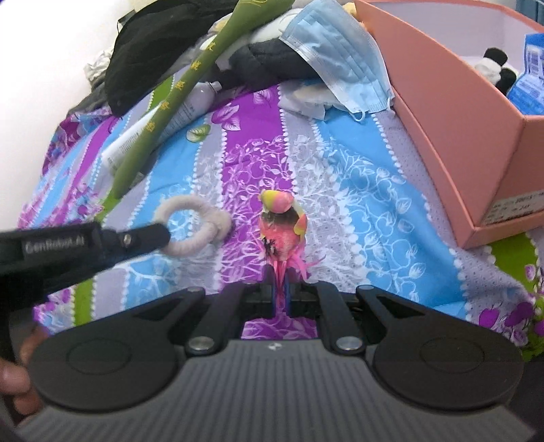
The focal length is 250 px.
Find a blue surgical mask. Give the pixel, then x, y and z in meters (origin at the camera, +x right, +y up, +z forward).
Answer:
(343, 64), at (0.086, 0.187, 0.278)

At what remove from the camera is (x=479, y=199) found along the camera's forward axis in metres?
0.12

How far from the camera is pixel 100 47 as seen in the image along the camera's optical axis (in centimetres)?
128.7

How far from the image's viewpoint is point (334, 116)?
0.953ft

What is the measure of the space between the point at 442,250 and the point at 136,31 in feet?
2.58

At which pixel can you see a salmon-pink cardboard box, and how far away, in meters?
(452,112), 0.130 meters

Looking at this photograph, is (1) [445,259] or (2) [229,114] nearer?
(1) [445,259]

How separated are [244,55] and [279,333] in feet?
1.19

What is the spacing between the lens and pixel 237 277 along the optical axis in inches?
7.79

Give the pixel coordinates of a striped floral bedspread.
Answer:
[357, 190]

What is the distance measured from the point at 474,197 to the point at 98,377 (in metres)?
0.19

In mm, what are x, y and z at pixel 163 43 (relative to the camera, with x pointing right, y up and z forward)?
(-275, 407, 472)

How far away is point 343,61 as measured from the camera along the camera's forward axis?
0.904 feet

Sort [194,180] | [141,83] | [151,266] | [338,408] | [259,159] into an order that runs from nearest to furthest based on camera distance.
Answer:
1. [338,408]
2. [151,266]
3. [259,159]
4. [194,180]
5. [141,83]

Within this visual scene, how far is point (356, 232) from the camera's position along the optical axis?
19.0cm

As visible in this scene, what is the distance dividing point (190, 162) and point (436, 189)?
288mm

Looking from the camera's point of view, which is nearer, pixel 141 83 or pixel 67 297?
pixel 67 297

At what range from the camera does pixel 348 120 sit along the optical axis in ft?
0.91

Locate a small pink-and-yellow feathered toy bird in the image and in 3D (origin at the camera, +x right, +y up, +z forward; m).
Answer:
(282, 221), at (0.003, -0.006, 0.139)

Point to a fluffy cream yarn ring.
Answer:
(193, 225)

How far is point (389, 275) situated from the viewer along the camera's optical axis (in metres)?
0.16

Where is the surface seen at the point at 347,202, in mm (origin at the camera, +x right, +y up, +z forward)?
(60, 7, 207)
